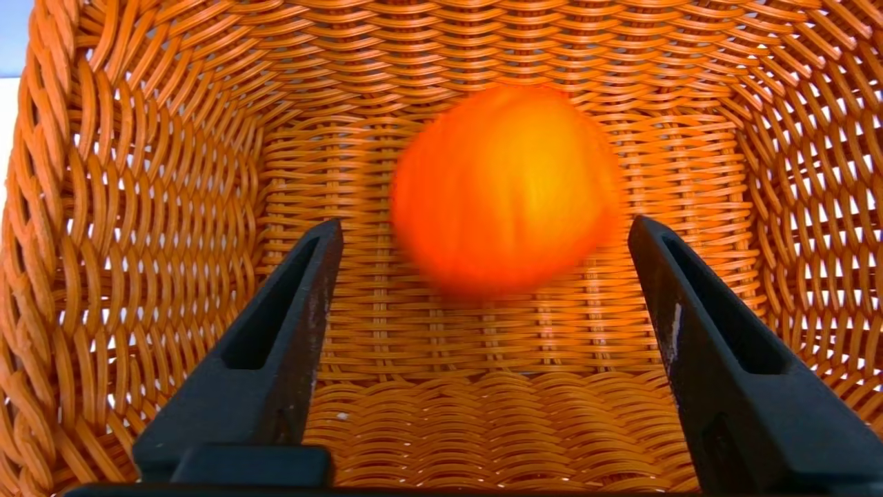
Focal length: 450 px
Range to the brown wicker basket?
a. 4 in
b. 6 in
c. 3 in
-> b.
